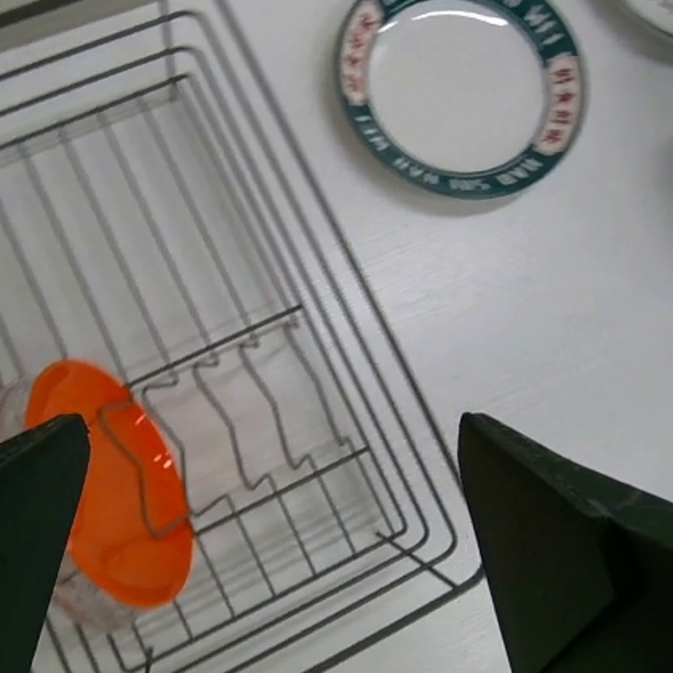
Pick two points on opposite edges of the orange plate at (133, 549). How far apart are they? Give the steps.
True size ≈ 14.3 cm
Edge pixels: (72, 362), (156, 607)
Size in the image = √((156 - 72)² + (607 - 362)²) = 259 px
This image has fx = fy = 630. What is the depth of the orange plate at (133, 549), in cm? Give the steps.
Distance = focal length × true size / size in the image = 630 × 14.3 / 259 = 34.8 cm
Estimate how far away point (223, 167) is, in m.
0.468
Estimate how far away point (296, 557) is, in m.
0.439
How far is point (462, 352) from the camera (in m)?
0.470
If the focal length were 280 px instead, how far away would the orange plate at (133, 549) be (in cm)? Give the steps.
Distance = focal length × true size / size in the image = 280 × 14.3 / 259 = 15.5 cm
